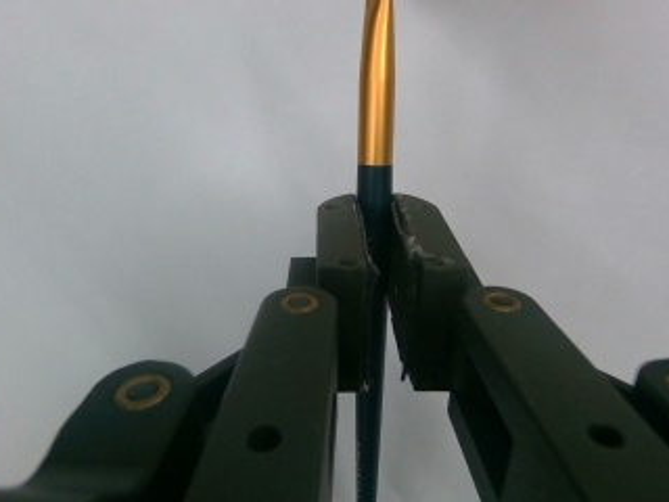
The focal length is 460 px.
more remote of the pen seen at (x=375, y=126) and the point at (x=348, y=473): the point at (x=348, y=473)
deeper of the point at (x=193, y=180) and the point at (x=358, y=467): the point at (x=193, y=180)
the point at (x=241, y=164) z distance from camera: 15.4 cm
